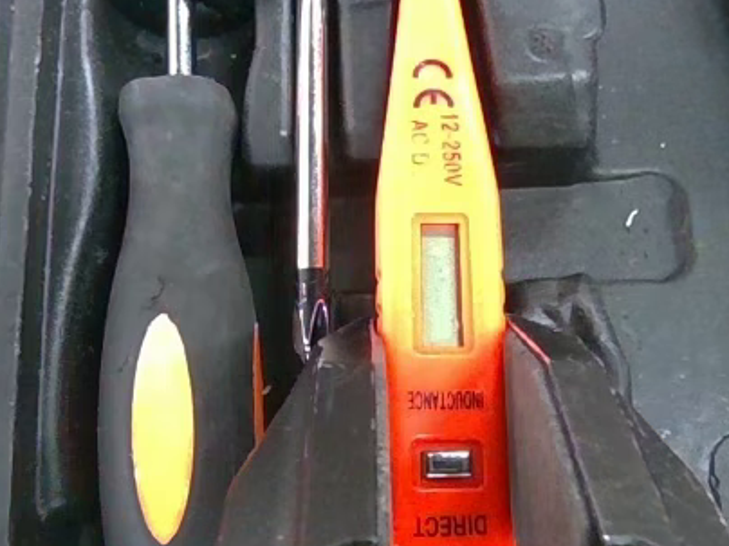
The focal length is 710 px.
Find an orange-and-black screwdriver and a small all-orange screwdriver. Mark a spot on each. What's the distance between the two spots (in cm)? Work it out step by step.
Orange-and-black screwdriver: pixel (175, 413), depth ≈ 9.7 cm
Small all-orange screwdriver: pixel (437, 233), depth ≈ 9.4 cm
Difference in the image plane ≈ 4.3 cm
Depth difference = 9.7 - 9.4 = 0.3 cm
Straight-line distance = sqrt(difference in the image plane^2 + depth difference^2) = sqrt(4.3^2 + 0.3^2) = 4.3 cm
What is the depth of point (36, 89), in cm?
10.3
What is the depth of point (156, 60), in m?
0.12
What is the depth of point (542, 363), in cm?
7.9
